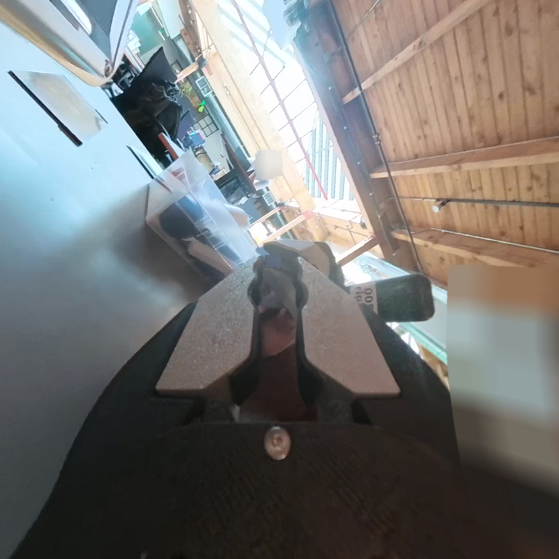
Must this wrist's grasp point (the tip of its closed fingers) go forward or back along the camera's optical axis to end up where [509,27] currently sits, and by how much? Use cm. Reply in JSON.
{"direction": "forward", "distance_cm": 174.0}

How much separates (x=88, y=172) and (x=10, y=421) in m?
0.266

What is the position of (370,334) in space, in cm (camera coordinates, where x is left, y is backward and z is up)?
(-3.1, -8.1, -1.9)

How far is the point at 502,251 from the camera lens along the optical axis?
2.928 m

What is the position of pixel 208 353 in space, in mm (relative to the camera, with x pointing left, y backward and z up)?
(23, -74, -23)

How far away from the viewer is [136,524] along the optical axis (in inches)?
1.56

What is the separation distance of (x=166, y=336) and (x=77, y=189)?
0.754ft

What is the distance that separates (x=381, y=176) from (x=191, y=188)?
4482 mm

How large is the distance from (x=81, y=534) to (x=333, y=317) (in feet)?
0.254

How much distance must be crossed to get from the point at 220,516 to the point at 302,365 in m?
0.039

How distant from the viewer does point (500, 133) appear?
237.2 centimetres

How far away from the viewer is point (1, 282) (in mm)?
116

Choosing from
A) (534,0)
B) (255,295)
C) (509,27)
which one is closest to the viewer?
(255,295)

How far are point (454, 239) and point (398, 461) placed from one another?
4.468 m

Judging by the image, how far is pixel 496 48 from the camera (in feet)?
6.655

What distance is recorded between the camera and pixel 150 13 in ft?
15.938

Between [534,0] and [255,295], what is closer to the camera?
[255,295]

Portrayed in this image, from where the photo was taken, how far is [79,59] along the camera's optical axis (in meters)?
0.147

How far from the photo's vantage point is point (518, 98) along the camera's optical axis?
6.861 ft

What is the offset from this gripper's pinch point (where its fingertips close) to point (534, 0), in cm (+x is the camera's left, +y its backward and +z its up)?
(-184.9, -154.7, 200.8)

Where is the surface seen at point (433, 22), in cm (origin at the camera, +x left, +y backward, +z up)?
(-153.3, -232.8, 255.0)

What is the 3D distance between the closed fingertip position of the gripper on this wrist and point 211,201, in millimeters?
216

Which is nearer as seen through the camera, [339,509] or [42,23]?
[339,509]

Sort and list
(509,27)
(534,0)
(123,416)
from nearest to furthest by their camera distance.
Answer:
(123,416) → (534,0) → (509,27)

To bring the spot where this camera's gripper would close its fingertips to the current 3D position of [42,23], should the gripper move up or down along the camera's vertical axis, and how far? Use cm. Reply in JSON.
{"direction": "up", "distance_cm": 11.0}

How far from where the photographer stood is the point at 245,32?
464.9 centimetres

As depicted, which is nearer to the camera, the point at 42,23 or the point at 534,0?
the point at 42,23
